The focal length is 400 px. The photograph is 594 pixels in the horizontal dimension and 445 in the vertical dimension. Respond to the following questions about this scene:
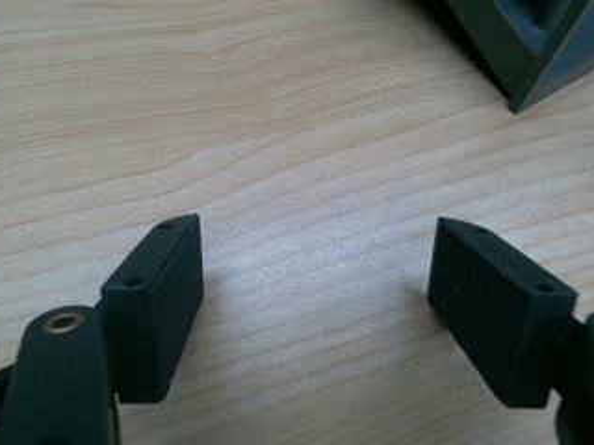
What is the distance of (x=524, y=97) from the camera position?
0.139 metres

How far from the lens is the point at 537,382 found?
0.069 metres

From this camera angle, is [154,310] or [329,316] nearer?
[154,310]

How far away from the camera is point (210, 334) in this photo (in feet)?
0.333

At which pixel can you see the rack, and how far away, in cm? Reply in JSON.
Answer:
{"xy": [537, 45], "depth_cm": 13.3}

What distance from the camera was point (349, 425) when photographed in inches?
3.66

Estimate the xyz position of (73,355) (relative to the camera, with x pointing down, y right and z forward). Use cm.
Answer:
(1.9, -3.1, 5.5)

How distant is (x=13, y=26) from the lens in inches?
6.22

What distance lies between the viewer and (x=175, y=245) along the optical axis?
0.251 ft

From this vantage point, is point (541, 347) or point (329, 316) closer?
point (541, 347)

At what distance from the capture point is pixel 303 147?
0.439ft

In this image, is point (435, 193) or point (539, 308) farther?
point (435, 193)

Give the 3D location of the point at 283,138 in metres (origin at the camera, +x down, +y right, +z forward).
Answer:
(-0.028, -0.005, 0.135)

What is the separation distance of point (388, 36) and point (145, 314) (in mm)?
149

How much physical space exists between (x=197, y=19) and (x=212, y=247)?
106 mm

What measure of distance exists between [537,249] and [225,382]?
95 mm

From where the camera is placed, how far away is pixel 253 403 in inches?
3.71

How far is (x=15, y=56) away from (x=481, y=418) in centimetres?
19.5
